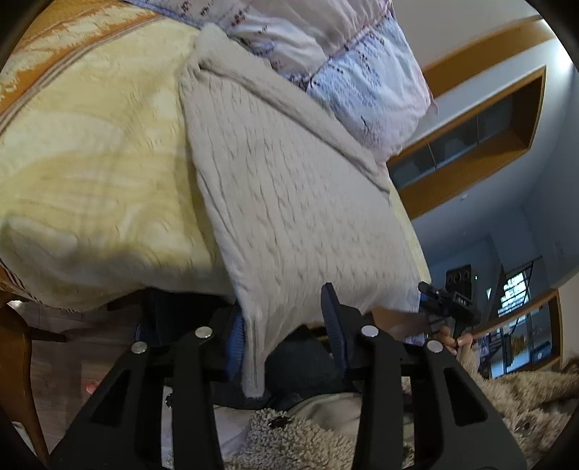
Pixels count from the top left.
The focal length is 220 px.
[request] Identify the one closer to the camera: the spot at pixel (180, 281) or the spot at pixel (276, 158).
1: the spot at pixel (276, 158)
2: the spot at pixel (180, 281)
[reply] 2
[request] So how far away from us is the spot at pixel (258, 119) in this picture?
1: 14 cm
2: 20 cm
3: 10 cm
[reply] 2
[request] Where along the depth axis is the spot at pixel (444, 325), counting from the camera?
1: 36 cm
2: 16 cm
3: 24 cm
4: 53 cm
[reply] 1
